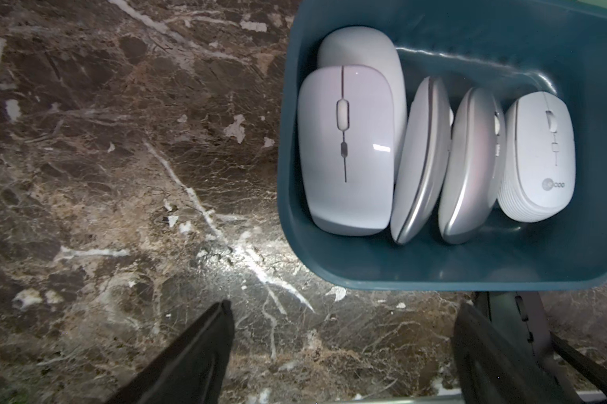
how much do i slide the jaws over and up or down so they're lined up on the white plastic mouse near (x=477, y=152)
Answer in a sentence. 9.2 cm right and 1.5 cm up should do it.
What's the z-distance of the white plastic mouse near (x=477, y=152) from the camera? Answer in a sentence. It's roughly 18.0 cm from the lens.
